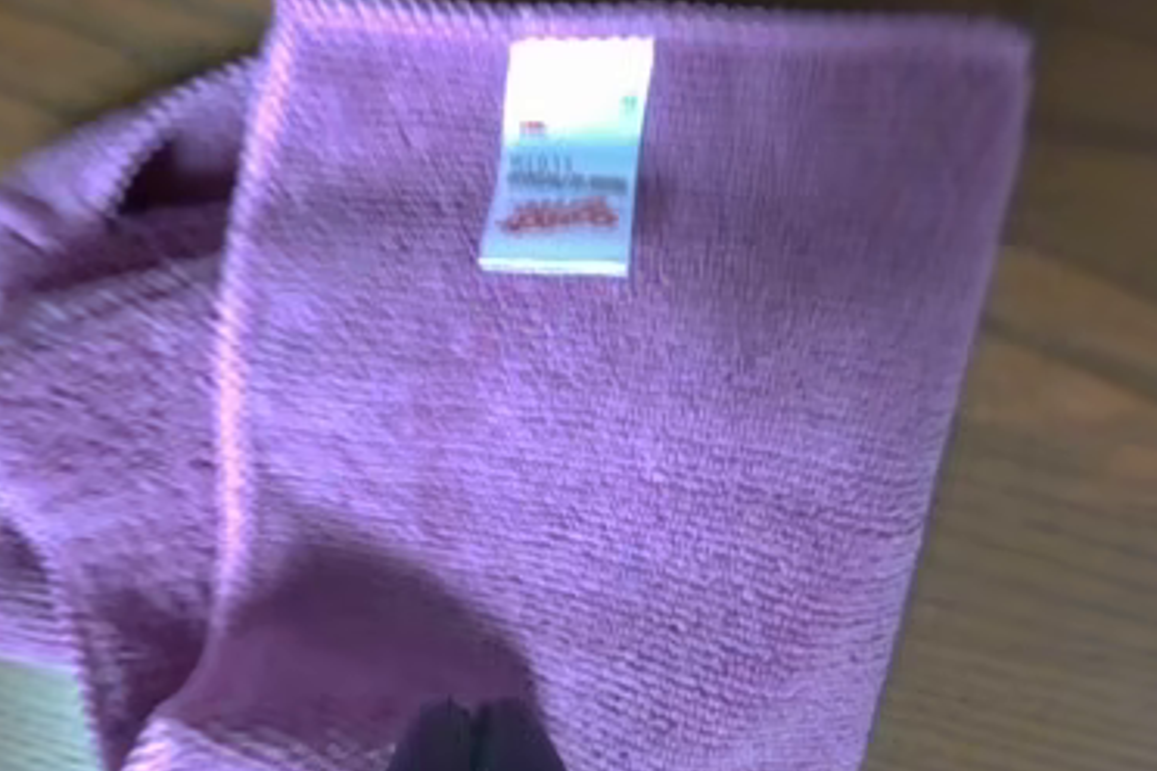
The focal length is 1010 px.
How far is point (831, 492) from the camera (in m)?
0.160
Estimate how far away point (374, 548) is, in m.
0.168
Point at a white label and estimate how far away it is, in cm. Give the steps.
Position in the image: (576, 82)
Endpoints: (553, 273), (580, 38)
Apparent size = √((580 − 553)² + (273 − 38)²) = 237 px
Physical size ≈ 3.5 cm
Distance = focal length × physical size ÷ apparent size = 1010 × 3.5 ÷ 237 = 14.9 cm
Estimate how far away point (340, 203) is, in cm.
15.6
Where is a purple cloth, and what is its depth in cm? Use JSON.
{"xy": [390, 480], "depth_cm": 16.4}
